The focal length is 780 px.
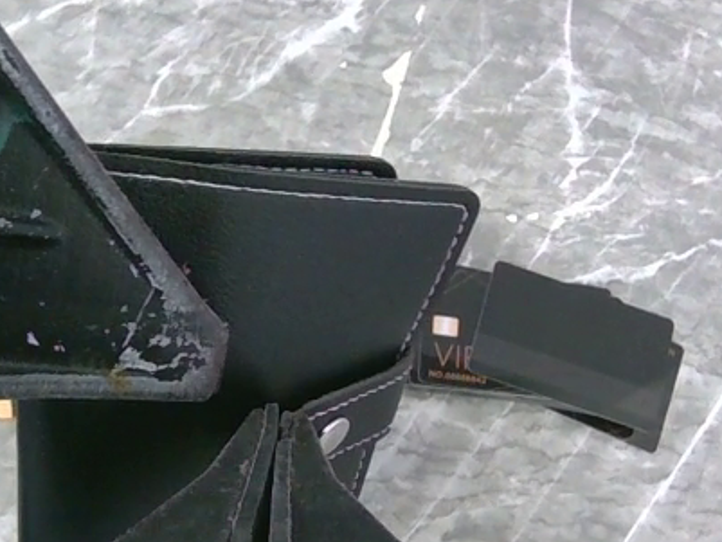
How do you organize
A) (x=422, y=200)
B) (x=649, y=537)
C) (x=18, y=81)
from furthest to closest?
(x=649, y=537) > (x=422, y=200) > (x=18, y=81)

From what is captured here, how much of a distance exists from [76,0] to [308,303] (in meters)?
0.307

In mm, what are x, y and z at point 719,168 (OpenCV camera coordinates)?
(177, -50, 405)

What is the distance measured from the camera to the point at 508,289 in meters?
0.352

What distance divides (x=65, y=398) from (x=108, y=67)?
0.935 feet

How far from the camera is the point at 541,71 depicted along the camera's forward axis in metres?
0.408

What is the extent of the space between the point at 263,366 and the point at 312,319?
0.47 inches

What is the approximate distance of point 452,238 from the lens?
14.9 centimetres

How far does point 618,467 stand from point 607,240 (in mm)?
107

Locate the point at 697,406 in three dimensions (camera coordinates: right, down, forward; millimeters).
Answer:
(151, 61, 359)

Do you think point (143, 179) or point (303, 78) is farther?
point (303, 78)

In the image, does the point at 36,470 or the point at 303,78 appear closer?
the point at 36,470

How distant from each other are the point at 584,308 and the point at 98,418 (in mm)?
272

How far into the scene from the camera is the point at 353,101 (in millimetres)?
385

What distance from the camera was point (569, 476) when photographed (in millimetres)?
338

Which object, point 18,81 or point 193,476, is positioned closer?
point 18,81

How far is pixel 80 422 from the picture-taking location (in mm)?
122

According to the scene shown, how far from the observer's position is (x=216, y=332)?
4.90 inches

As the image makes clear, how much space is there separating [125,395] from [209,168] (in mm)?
38

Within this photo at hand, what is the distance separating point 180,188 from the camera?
0.392ft

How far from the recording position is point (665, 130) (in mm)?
407

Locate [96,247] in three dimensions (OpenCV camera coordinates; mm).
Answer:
(-38, -3, 110)

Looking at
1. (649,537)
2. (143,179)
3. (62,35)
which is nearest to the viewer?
(143,179)
